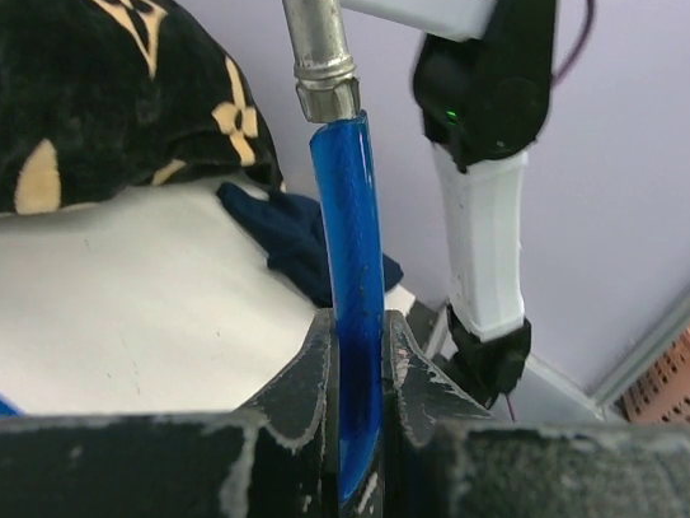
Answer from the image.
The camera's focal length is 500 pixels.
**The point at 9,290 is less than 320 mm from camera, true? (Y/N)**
N

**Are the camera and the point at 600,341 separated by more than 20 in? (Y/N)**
Y

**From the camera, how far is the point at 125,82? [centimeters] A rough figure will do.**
Approx. 49 cm

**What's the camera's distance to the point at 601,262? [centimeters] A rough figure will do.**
Approx. 75 cm

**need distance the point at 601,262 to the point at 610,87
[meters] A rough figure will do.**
Approx. 0.26 m

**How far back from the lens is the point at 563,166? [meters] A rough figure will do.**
Approx. 0.73 m

